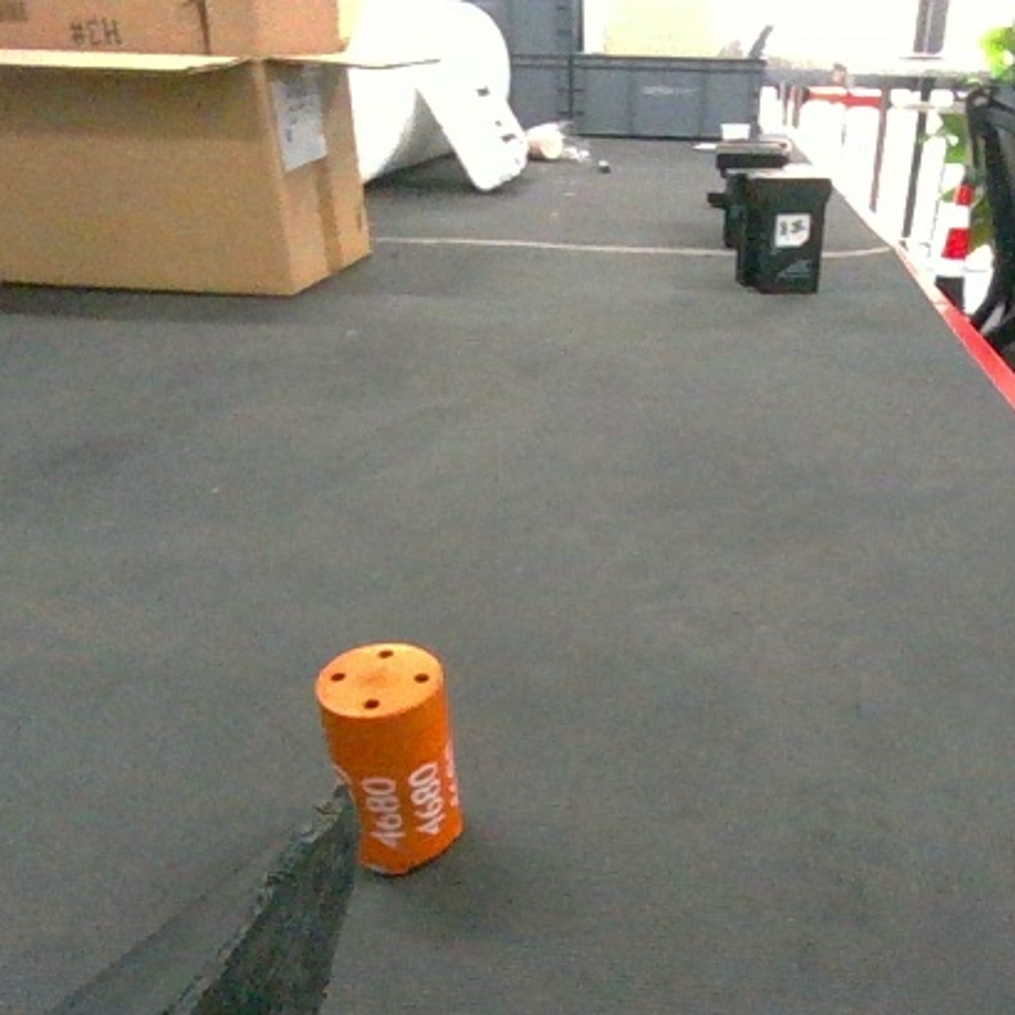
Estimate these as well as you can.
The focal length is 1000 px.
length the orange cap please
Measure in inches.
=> 3.4 inches
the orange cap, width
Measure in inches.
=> 1.6 inches
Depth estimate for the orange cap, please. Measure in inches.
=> 13.8 inches
